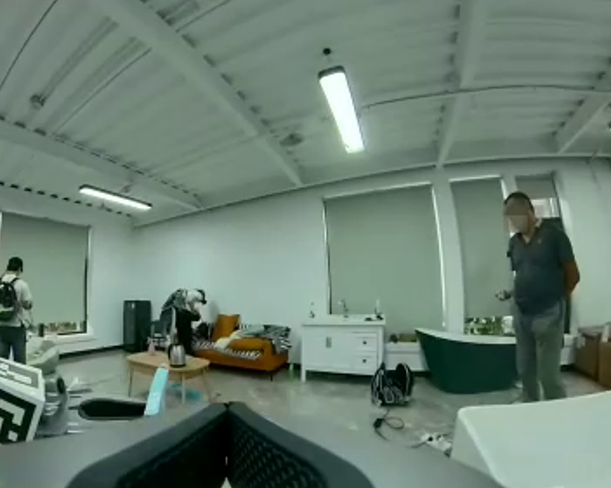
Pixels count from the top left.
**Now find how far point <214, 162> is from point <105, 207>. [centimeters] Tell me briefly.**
285 centimetres

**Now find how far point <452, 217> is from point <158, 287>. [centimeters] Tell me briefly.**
515 centimetres

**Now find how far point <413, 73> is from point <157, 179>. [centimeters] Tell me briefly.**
346 centimetres

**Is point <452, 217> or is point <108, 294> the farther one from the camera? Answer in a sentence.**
The more distant is point <108, 294>.

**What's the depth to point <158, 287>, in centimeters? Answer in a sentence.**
The camera is 462 centimetres from point <158, 287>.

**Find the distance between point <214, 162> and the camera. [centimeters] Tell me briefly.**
Estimated at 335 centimetres.

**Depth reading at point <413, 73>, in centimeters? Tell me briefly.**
Depth: 220 centimetres.

